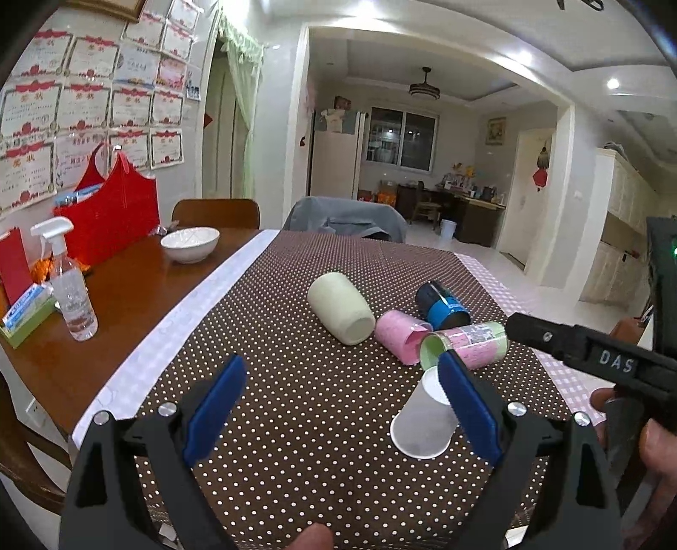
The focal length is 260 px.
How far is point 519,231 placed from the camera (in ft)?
11.049

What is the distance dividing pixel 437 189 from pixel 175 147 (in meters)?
4.601

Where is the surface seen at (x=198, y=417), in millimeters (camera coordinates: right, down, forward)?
(-45, 45, 66)

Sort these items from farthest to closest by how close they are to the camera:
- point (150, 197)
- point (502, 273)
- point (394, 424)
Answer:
point (502, 273) → point (150, 197) → point (394, 424)

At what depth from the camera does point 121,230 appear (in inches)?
24.95

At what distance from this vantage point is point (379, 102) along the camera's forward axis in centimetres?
420.1

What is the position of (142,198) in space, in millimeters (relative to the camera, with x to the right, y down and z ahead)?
(-698, -279, 715)

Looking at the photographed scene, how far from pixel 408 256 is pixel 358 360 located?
0.494 meters

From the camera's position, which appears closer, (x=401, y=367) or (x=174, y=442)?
(x=174, y=442)

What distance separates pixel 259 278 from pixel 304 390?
1.051 feet

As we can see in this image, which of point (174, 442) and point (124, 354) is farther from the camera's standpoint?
point (124, 354)

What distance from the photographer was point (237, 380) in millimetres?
101

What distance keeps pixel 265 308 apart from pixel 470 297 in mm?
458

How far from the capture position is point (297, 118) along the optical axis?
215.8cm

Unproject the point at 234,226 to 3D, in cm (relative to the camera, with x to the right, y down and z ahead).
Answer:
(-43.2, -20.4, 101.6)

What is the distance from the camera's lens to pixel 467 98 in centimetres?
364.9

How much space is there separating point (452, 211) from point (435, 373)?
4478 millimetres

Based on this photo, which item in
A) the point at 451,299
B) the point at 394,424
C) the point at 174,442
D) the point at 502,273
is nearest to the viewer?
the point at 174,442

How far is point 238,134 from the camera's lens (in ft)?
6.716

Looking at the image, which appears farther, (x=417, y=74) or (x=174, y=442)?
(x=417, y=74)

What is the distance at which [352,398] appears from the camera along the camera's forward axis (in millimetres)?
294

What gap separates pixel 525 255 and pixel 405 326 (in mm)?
3986

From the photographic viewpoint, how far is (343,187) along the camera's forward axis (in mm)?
3861
